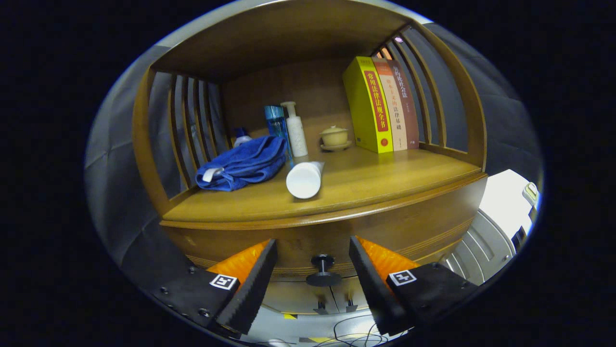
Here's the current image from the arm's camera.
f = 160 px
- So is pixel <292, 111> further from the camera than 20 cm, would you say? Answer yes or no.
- Yes.
